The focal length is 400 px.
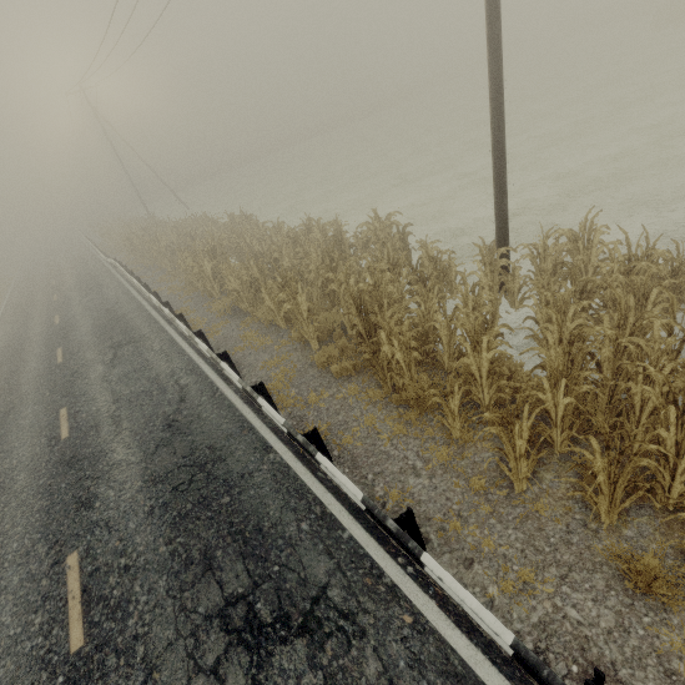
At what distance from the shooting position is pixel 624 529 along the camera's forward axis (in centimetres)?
458

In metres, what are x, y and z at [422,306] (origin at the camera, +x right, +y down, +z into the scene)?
(1.54, -0.70, 7.86)

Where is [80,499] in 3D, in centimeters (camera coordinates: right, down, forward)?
(-500, 300, 738)

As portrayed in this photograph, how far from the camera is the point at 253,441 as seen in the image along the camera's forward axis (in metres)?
7.44

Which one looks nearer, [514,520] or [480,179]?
[514,520]

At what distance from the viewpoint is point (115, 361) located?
12.5 meters

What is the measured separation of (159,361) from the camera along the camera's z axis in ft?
38.1

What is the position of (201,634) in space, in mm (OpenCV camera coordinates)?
(-1700, 3508, 4687)

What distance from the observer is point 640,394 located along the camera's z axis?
4.94 metres

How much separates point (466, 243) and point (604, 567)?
1070 centimetres

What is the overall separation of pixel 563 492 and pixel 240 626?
14.1ft

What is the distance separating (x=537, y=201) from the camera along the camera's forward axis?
14538mm

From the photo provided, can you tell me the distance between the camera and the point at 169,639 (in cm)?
474

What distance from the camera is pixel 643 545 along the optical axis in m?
4.40

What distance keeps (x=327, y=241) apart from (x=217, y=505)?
1077cm

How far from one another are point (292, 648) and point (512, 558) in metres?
2.67

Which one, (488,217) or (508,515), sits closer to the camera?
(508,515)

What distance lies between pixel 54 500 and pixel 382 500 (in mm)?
6552

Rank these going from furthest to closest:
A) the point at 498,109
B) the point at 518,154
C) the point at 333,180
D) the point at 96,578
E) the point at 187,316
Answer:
the point at 333,180 → the point at 518,154 → the point at 187,316 → the point at 498,109 → the point at 96,578

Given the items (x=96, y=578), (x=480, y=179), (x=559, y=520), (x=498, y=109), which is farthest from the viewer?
(x=480, y=179)

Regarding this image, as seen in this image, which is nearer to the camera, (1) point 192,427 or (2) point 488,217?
(1) point 192,427

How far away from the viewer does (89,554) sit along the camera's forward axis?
20.4ft

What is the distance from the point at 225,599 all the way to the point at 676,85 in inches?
1203
